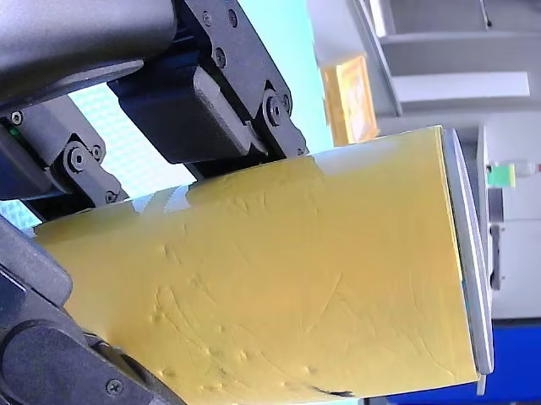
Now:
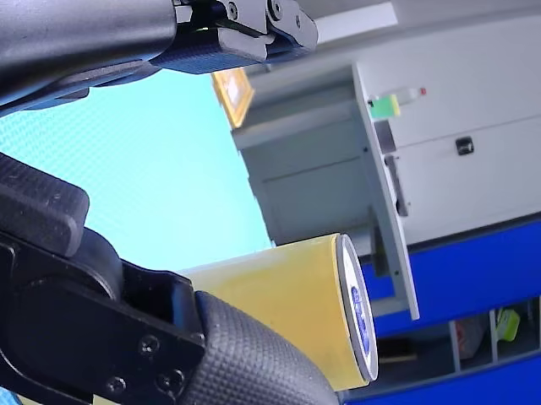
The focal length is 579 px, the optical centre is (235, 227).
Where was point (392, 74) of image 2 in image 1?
[514, 145]
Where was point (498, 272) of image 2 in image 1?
out of view
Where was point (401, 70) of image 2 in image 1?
[524, 142]
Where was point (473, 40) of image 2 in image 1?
out of view
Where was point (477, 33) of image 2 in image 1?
out of view
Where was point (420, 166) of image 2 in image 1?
[522, 243]
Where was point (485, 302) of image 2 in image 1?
out of view
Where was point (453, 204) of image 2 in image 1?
out of view
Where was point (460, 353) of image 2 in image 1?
out of view
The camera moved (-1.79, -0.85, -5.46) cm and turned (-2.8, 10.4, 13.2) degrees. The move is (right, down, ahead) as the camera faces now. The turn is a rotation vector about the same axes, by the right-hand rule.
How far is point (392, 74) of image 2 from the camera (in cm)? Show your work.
Match in image 1: (514, 145)
Lens distortion: too large to triangulate
Depth ~ 226.6 cm
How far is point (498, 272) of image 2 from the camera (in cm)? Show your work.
Match in image 1: out of view, so can't triangulate
Depth ~ 250.1 cm
